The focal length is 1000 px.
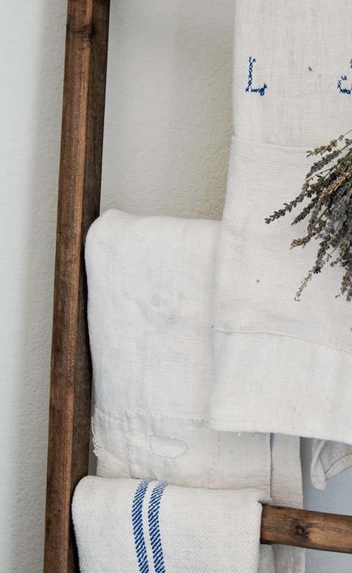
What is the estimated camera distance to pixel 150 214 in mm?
1176

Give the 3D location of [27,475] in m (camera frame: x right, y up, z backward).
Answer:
(-0.17, -0.21, -1.15)

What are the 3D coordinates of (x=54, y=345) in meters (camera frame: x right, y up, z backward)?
(-0.13, -0.06, -1.09)

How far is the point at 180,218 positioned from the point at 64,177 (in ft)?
0.45

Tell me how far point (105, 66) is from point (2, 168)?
161 millimetres

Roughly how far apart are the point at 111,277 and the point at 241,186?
17cm

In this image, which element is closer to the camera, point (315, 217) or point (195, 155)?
point (315, 217)

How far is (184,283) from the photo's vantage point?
1.03m

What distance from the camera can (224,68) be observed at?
3.93ft

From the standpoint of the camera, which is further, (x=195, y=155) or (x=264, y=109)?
(x=195, y=155)

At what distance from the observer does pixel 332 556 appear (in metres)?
1.25

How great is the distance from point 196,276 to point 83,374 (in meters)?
0.17

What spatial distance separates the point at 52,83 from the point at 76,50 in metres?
0.08

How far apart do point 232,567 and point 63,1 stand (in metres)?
0.65

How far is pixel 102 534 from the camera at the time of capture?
1038 mm

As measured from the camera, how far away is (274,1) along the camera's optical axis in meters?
0.99

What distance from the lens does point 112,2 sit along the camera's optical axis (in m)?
1.17

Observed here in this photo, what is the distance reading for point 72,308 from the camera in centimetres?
107

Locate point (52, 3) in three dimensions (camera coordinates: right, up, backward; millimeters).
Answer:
(-136, 314, -1143)

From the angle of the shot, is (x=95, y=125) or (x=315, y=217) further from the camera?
(x=95, y=125)

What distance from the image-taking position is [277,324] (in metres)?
0.97
